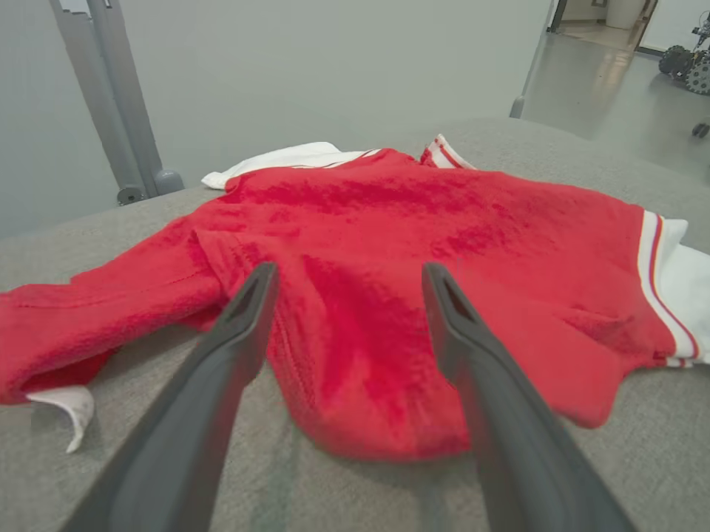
> Report the depth value at the garment near 427,215. (Unit: centimetres) Number only.
22.5
> Say the depth of the metal post near 117,97. (Unit: centimetres) Number only.
46.6
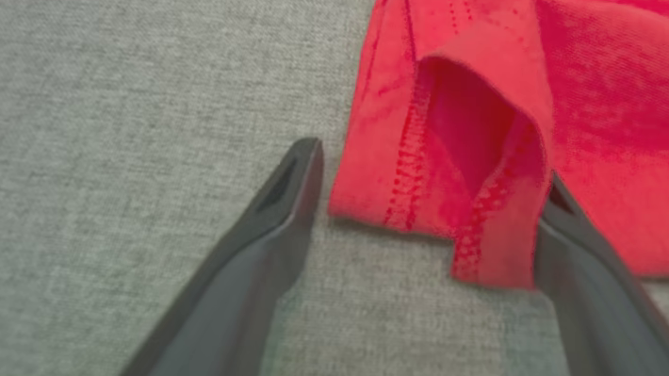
> Report the depth value at the surface at 206,193. (Unit: centimetres) Number only.
10.5
> Say the depth of the surface at 287,24. (Unit: centimetres) Number only.
12.6
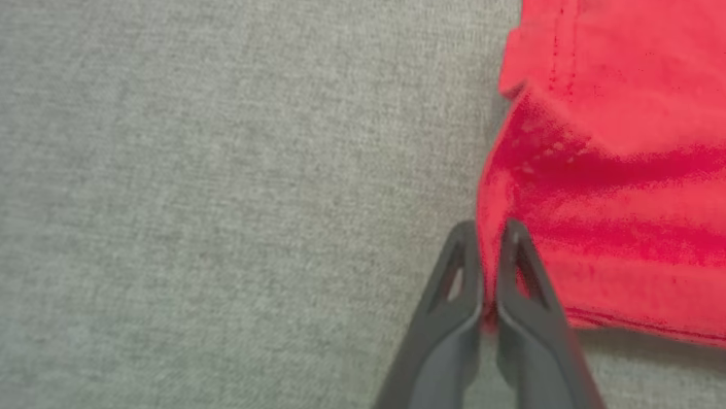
> Report the depth value at the surface at 26,188. (Unit: centimetres) Number only.
13.1
> Say the depth of the surface at 489,11. (Unit: centimetres) Number only.
14.5
